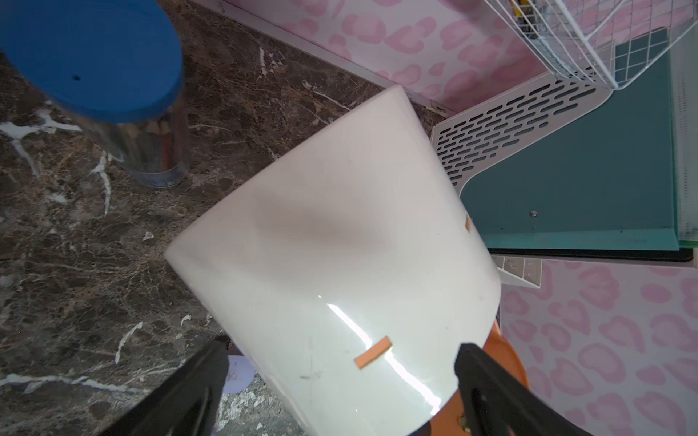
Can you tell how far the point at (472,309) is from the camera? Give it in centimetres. 16 cm
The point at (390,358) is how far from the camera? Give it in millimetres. 137 mm
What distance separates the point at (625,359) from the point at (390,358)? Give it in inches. 28 in
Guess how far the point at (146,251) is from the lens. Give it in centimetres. 28 cm
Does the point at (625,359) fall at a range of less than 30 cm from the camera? no
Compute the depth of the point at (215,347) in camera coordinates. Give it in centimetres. 9 cm
